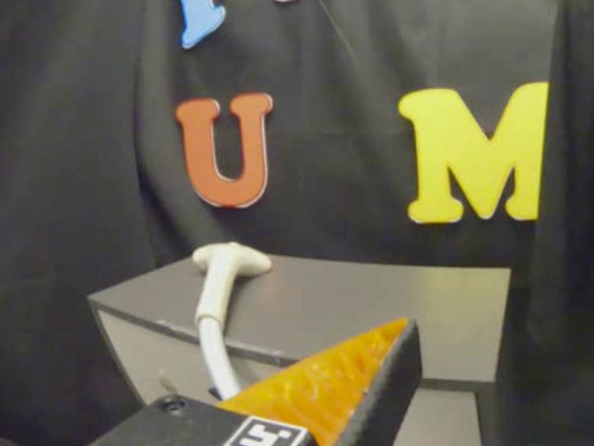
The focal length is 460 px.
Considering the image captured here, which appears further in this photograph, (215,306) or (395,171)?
(395,171)

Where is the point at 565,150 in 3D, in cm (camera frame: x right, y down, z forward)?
(29.0, -9.0, 42.7)

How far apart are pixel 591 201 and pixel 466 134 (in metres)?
0.40

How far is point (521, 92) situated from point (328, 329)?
593mm

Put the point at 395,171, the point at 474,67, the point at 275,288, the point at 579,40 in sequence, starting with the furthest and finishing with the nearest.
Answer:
the point at 395,171
the point at 474,67
the point at 275,288
the point at 579,40

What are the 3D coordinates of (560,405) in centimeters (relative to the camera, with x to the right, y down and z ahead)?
(51.3, 50.0, 82.6)

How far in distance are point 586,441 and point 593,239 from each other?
0.78 metres

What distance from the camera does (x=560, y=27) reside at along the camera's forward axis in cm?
40.5

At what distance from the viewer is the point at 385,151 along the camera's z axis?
0.86m

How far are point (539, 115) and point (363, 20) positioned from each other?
1.362 ft

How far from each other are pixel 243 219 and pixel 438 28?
2.078ft

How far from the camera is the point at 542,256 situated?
472 mm

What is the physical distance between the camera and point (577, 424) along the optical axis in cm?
82.6

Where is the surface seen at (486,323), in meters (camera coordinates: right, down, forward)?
(0.196, 0.132, 0.462)

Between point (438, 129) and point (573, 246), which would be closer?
point (573, 246)

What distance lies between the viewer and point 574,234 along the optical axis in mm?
447

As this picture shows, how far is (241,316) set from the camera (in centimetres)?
57.7

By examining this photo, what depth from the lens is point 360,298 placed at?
595 millimetres

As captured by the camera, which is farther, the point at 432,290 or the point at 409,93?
the point at 409,93

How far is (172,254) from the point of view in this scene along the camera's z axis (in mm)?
1214

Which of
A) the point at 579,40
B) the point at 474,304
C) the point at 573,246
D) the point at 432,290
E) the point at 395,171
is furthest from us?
the point at 395,171

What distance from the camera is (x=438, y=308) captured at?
52.4cm

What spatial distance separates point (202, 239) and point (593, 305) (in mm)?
904
